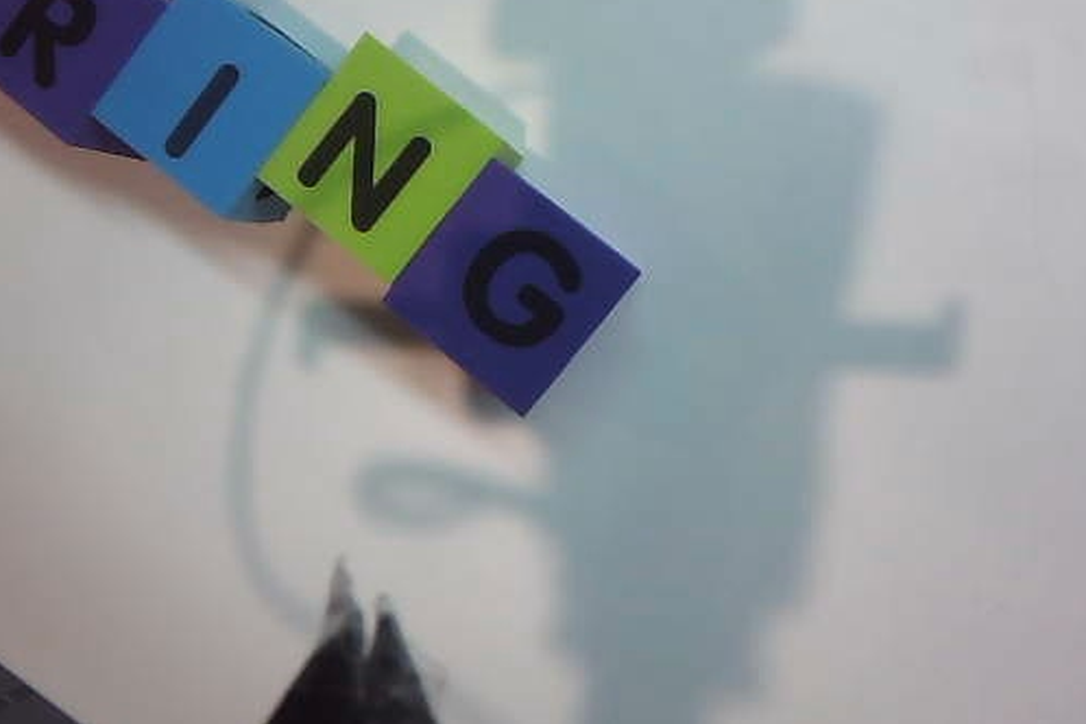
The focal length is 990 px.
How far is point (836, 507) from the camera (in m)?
0.297
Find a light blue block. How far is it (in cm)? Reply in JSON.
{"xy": [214, 86], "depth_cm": 27.7}
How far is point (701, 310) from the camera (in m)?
0.304
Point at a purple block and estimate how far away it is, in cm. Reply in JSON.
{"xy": [511, 286], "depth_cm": 26.2}
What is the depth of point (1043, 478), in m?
0.287
